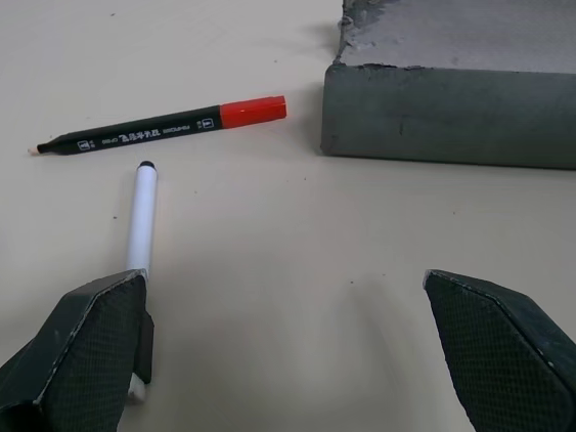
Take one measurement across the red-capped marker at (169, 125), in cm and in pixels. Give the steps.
Actual size ≈ 13.1 cm
Edges: (29, 151), (285, 105)
Size in pixels = √((285 − 29)² + (151 − 105)²) = 260 px
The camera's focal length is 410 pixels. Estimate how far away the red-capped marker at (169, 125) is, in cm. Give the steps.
Depth = focal length × actual size ÷ size in pixels = 410 × 13.1 ÷ 260 = 20.7 cm
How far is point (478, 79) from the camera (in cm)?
14.0
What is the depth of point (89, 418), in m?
0.068
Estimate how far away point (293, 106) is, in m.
0.197
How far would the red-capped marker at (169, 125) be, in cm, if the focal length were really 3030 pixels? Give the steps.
Depth = focal length × actual size ÷ size in pixels = 3030 × 13.1 ÷ 260 = 152.7 cm
